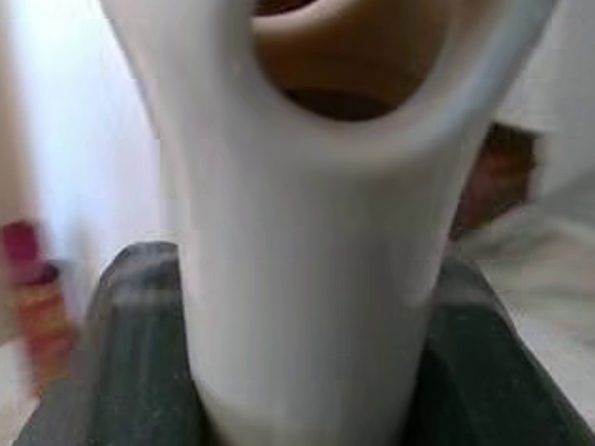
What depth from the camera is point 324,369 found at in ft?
0.202

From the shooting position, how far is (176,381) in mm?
66

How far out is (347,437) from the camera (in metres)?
0.066

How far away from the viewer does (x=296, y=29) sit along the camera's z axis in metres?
0.068
